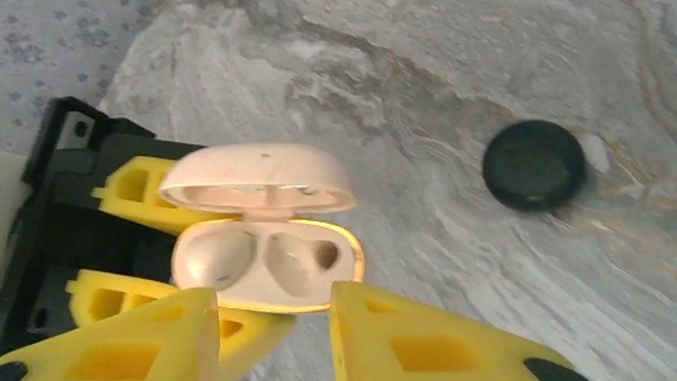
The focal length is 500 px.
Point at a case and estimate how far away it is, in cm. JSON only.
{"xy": [269, 260], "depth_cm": 11.8}
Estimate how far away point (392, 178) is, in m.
0.322
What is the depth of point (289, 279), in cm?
11.6
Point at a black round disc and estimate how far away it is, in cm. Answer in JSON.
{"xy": [533, 160], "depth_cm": 25.1}
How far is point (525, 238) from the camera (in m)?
0.259
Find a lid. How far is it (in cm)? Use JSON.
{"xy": [286, 177], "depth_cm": 10.4}
